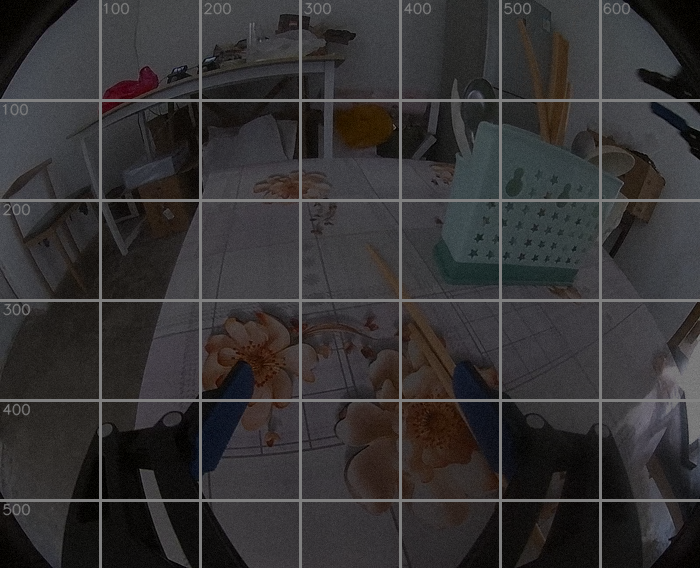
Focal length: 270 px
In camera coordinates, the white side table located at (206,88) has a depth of 60.8 cm.
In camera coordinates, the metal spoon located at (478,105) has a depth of 15.5 cm.
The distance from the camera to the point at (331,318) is 20.0 cm.
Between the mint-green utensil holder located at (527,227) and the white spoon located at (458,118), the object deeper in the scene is the mint-green utensil holder.
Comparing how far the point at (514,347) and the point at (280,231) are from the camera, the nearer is the point at (514,347).
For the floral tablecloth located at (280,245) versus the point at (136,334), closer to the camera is the floral tablecloth located at (280,245).
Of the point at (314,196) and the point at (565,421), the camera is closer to the point at (565,421).
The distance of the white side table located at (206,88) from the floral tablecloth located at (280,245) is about 84.4 cm.
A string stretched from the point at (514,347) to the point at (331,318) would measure 14.7 cm.
